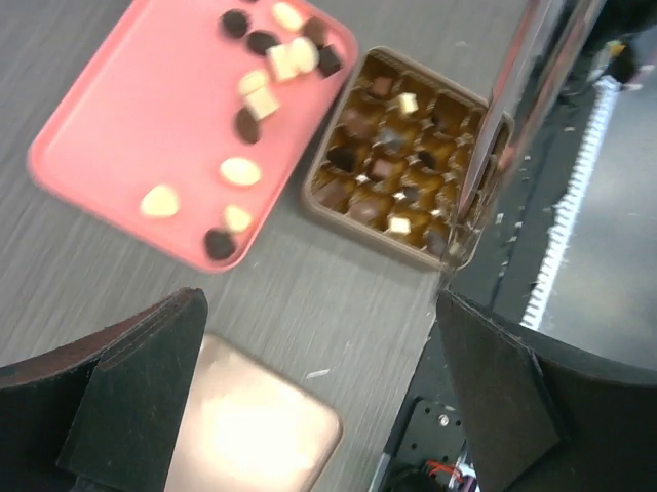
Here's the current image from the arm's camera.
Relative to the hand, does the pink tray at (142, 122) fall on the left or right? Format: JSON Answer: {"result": "left"}
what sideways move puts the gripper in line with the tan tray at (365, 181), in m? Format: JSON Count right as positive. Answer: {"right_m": 0.044}
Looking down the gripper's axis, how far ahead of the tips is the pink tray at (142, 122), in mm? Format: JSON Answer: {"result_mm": 274}
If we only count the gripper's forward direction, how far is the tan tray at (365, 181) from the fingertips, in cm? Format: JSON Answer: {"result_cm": 24.6}
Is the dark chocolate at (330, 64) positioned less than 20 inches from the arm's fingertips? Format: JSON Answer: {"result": true}
